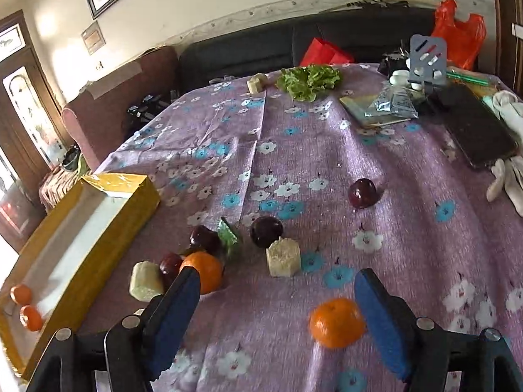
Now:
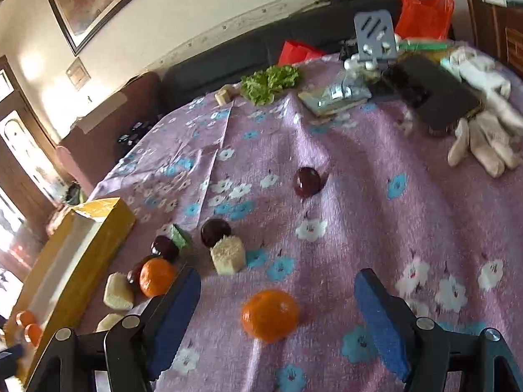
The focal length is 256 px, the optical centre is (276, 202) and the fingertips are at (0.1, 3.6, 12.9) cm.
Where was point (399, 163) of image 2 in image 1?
[447, 190]
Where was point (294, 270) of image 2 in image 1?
[353, 279]
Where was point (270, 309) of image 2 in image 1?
[347, 317]
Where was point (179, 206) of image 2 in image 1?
[215, 194]
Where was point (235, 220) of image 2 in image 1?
[285, 220]
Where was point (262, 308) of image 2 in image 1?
[340, 316]
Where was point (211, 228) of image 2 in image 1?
[265, 227]
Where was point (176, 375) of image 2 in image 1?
[223, 380]
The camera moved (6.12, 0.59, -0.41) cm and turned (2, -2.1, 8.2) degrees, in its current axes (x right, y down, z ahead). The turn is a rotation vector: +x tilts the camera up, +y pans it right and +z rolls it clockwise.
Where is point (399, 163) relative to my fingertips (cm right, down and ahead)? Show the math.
Match in image 1: (447, 190)
Lens distortion: too large to triangulate
Depth by eye ≈ 20.5 cm
Right of the camera ≈ 10.8 cm
Down from the camera ≈ -3.4 cm
Offset = (right, down, depth) − fingertips = (10.8, -3.4, 20.5) − (0.1, 3.6, 12.9) = (10.7, -7.0, 7.6) cm
Between the fingers? no
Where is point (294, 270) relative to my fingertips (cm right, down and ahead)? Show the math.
Match in image 1: (353, 279)
Lens distortion: too large to triangulate
Depth by eye ≈ 18.6 cm
Right of the camera = (x − centre x) × depth / focal length = (294 − 276) × 18.6 / 256 = 1.3 cm
Down from the camera = (y − centre y) × depth / focal length = (270 − 202) × 18.6 / 256 = 4.9 cm
Offset = (right, down, depth) − fingertips = (1.3, 4.9, 18.6) − (0.1, 3.6, 12.9) = (1.2, 1.3, 5.7) cm
Between the fingers? no
